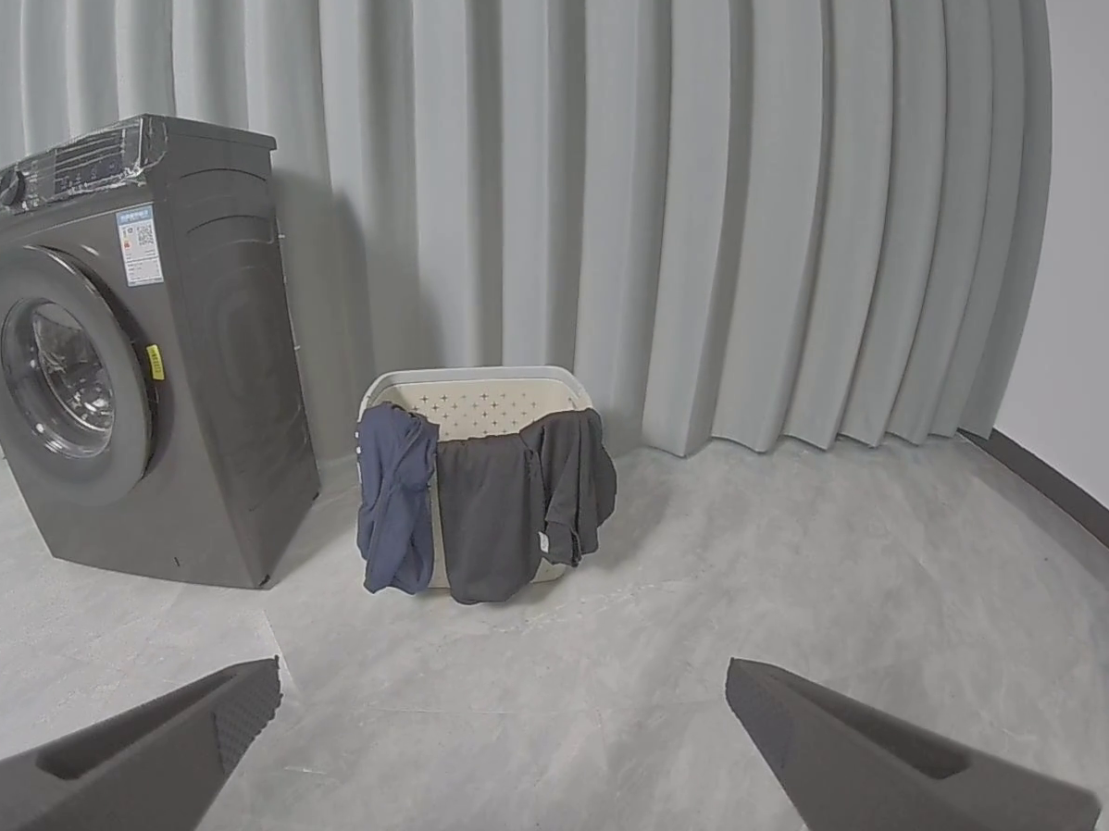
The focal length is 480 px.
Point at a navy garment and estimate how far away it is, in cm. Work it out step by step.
Pixel: (393, 451)
Opposite edges: (393, 584), (398, 407)
Size in pixels = sqrt((398 - 393)**2 + (584 - 407)**2) = 177 px
Physical size ~ 27.5 cm
Distance from the camera = focal length * physical size / size in pixels = 480 * 27.5 / 177 = 74.6 cm
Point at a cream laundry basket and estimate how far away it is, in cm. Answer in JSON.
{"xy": [462, 402], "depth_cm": 97.7}
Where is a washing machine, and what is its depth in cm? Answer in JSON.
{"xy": [116, 278], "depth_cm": 59.2}
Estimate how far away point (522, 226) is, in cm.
107.9
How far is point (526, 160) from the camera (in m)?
1.01
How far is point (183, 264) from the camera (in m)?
0.63
